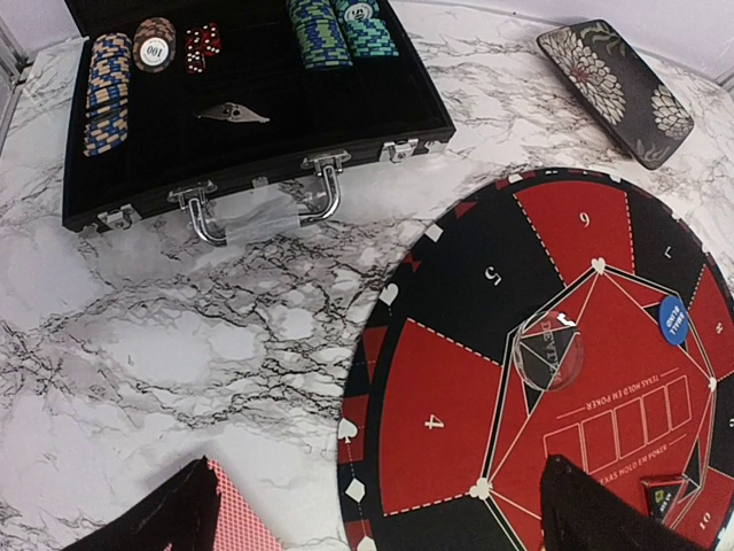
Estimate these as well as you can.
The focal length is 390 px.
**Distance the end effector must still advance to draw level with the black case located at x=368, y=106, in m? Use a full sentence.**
Along where the gripper points, the separation between its tips and the black case located at x=368, y=106 is 0.245 m.

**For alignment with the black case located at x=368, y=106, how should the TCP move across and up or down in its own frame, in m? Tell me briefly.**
Move 0.006 m left and 0.095 m up.

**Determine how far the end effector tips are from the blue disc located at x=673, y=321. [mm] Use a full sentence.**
Right now, the blue disc located at x=673, y=321 is 355 mm from the gripper tips.

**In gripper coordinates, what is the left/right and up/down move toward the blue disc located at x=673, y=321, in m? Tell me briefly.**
You'd move 0.289 m right and 0.071 m down.

